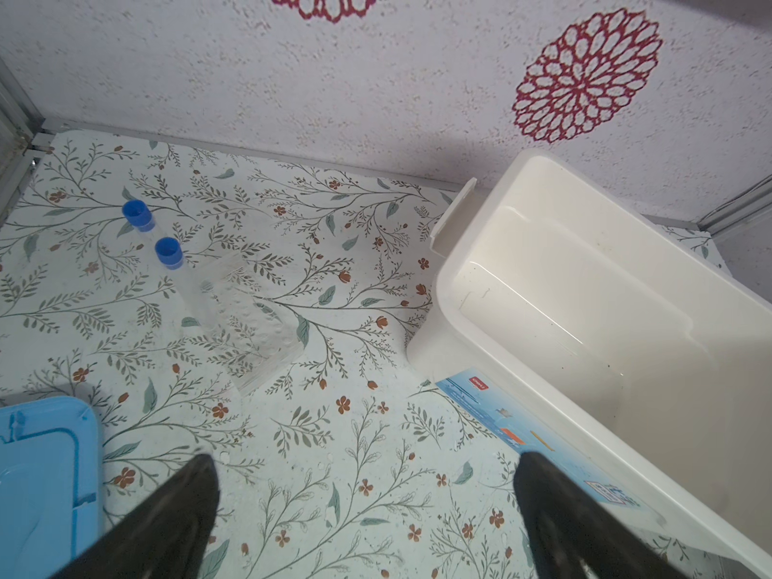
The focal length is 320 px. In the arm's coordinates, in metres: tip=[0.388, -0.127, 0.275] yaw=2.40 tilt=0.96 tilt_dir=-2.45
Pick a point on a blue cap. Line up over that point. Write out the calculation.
Blue cap: pixel (137, 213)
Spot straight below the gripper: (319, 470)
Error right in the image ≈ -0.147 m
Error up in the image ≈ 0.153 m
Image right, in the arm's axes = (cos(yaw), sin(yaw)) = (cos(2.40), sin(2.40)) = (-0.737, 0.675)
Image up, in the arm's axes = (-sin(yaw), cos(yaw)) = (-0.675, -0.737)
Move = error right × image right + error up × image up = -0.147 × (-0.737, 0.675) + 0.153 × (-0.675, -0.737) = (0.005, -0.212) m
New position = tip + move = (0.388, -0.127) + (0.005, -0.212) = (0.393, -0.339) m
Length of the move = √(0.005² + (-0.212)²) = 0.212 m
Lined up before the move (within 0.02 m)? 0.212 ≥ 0.02, so no
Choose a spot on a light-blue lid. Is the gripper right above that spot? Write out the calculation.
Light-blue lid: pixel (18, 457)
Spot straight below the gripper: (319, 470)
Error right in the image ≈ -0.261 m
Error up in the image ≈ 0.011 m
Image right, in the arm's axes = (cos(yaw), sin(yaw)) = (cos(2.40), sin(2.40)) = (-0.737, 0.675)
Image up, in the arm's axes = (-sin(yaw), cos(yaw)) = (-0.675, -0.737)
Move = error right × image right + error up × image up = -0.261 × (-0.737, 0.675) + 0.011 × (-0.675, -0.737) = (0.185, -0.184) m
New position = tip + move = (0.388, -0.127) + (0.185, -0.184) = (0.573, -0.311) m
Length of the move = √(0.185² + (-0.184)²) = 0.261 m
Lined up (within 0.02 m)? 0.261 ≥ 0.02, so no
